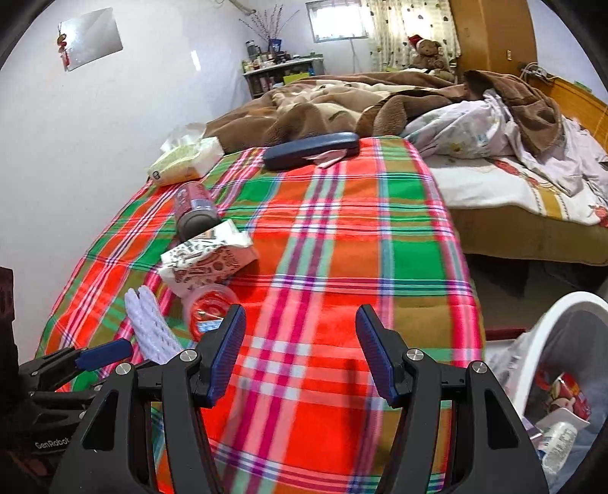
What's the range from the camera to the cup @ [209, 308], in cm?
15.9 cm
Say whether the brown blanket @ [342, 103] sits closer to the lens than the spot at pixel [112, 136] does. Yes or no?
yes
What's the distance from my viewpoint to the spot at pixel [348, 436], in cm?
10.1 cm
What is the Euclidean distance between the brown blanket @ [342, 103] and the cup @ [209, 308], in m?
0.726 m
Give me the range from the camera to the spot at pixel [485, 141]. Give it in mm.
409 mm
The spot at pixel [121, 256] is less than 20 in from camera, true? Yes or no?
yes
